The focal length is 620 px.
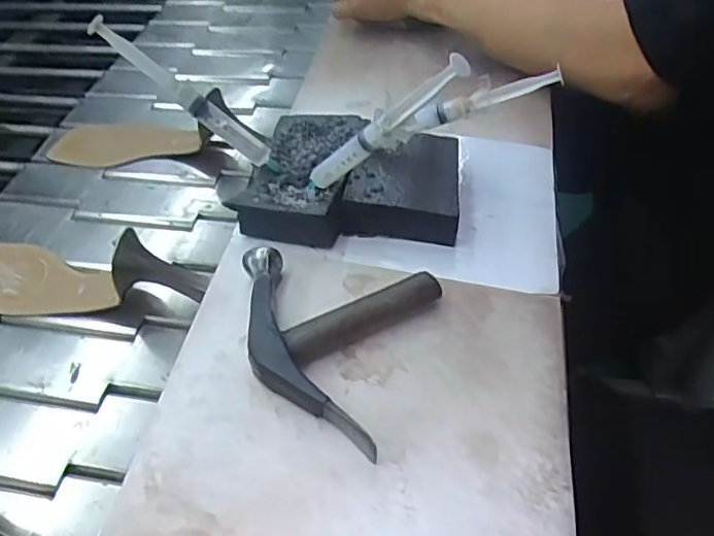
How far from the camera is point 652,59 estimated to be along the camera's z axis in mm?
524

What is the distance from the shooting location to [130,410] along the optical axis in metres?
0.45

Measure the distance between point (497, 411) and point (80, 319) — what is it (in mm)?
349

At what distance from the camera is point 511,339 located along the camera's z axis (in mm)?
407

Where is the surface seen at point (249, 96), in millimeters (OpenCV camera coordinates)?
(-135, -216, 773)

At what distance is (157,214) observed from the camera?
1.962 feet

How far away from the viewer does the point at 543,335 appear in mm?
405

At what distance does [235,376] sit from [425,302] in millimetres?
136

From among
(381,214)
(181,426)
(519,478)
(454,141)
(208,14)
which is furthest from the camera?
(208,14)

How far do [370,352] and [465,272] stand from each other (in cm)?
9.7

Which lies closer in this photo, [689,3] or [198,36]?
[689,3]

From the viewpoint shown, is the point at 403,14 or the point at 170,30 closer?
the point at 403,14

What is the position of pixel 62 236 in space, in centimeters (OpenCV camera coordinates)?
(-28.1, -3.0, 58.7)

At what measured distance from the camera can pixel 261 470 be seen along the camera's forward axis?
354mm

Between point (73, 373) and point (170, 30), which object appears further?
point (170, 30)

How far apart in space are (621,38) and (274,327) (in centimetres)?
38.1

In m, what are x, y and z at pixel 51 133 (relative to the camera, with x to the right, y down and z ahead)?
(-0.359, -0.158, 0.722)

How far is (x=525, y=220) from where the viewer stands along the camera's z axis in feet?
1.59

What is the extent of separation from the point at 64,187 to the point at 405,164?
37.7 cm

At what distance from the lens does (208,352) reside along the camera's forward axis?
1.355ft

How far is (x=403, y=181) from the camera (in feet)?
1.54

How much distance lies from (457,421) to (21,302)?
0.39 m

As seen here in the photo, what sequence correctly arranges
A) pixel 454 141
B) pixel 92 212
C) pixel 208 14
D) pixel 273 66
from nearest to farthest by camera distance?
pixel 454 141 → pixel 92 212 → pixel 273 66 → pixel 208 14
